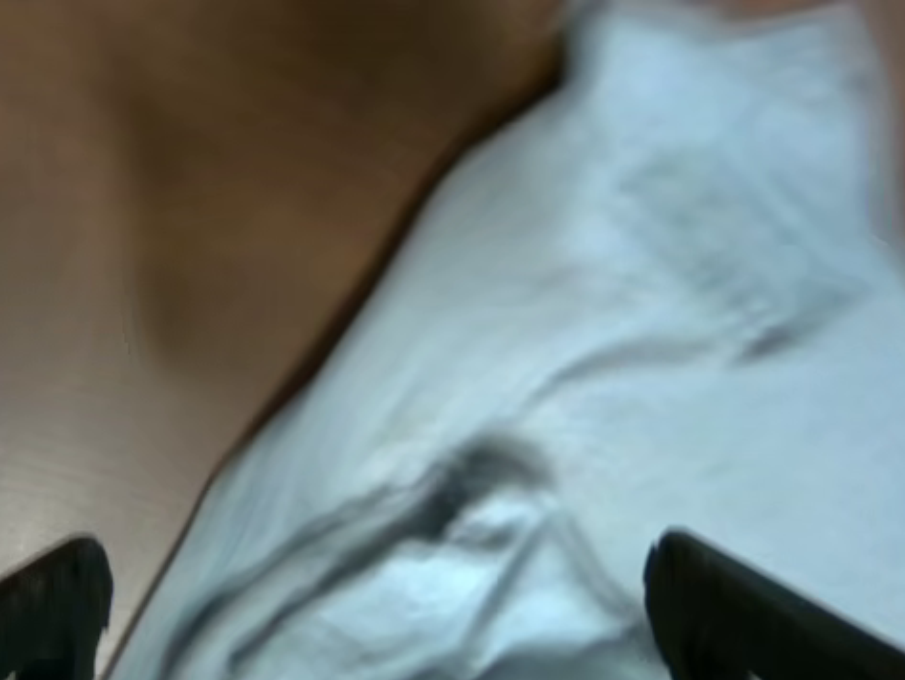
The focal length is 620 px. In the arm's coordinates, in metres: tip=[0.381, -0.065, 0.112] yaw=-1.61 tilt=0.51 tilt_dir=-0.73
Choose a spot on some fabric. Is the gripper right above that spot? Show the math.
Fabric: pixel (662, 347)
Where the gripper would land: (255, 419)
Offset right in the picture ≈ 0.169 m
Offset up in the picture ≈ 0.023 m
Picture right, in the arm's axes = (cos(yaw), sin(yaw)) = (cos(-1.61), sin(-1.61)) = (-0.039, -0.999)
Picture up, in the arm's axes = (-sin(yaw), cos(yaw)) = (0.999, -0.039)
Move = offset right * picture right + offset up * picture up = 0.169 * (-0.039, -0.999) + 0.023 * (0.999, -0.039) = (0.016, -0.170) m
Target = tip + move = (0.381, -0.065) + (0.016, -0.170) = (0.397, -0.235) m
Distance to move = sqrt(0.016^2 + (-0.170)^2) = 0.171 m
Lined up (within 0.02 m)? 0.171 >= 0.02, so no
